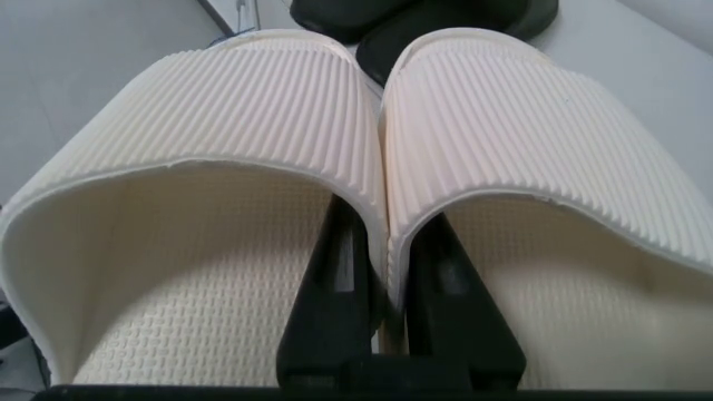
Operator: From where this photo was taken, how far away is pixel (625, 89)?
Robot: Somewhere near 0.405 meters.
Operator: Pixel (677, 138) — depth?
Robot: I'd estimate 0.366 meters.
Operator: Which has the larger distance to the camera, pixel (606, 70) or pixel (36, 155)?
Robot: Farther: pixel (36, 155)
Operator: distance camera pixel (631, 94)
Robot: The depth is 0.402 meters.
